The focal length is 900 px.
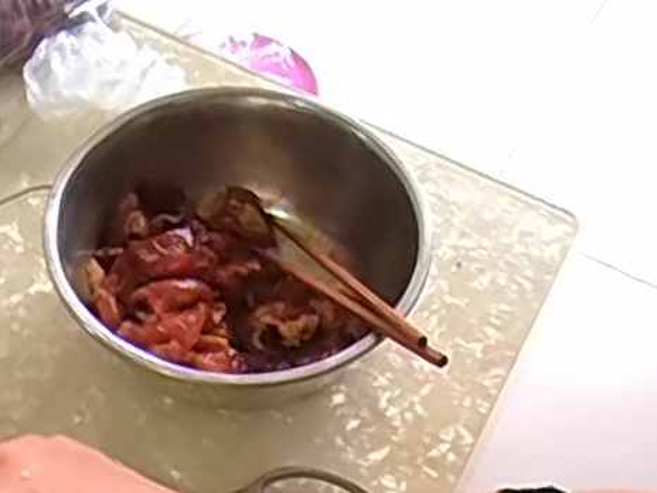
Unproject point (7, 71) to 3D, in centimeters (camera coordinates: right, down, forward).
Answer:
(-28.7, -15.7, 79.7)

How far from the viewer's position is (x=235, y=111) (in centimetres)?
67.6

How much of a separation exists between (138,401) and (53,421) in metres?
0.057

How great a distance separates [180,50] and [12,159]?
19.8 centimetres

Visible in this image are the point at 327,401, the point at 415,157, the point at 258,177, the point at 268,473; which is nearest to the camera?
the point at 268,473

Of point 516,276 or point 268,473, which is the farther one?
point 516,276

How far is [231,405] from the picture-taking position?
62.0 cm

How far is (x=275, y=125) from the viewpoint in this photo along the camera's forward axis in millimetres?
677

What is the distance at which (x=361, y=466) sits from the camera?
60.2 centimetres

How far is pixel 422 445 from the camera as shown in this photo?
61.5 cm

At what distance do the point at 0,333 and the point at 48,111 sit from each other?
0.721 ft

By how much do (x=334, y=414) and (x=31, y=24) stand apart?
0.434 m

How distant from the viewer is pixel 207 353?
23.36 inches

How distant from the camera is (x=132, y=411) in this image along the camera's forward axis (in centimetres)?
60.8

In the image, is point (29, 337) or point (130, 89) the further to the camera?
point (130, 89)

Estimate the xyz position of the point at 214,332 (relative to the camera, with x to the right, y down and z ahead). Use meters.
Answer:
(-0.077, 0.058, 0.604)

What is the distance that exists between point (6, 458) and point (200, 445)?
0.360 metres

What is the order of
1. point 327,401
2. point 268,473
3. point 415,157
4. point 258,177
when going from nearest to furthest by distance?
point 268,473 < point 327,401 < point 258,177 < point 415,157

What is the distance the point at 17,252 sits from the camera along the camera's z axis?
67.8 cm

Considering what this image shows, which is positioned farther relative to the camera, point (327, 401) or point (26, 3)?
point (26, 3)

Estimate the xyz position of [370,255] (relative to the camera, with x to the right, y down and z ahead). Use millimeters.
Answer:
(33, 7, 714)

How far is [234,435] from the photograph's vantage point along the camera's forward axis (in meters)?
0.602

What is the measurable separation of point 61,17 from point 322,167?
0.967 feet
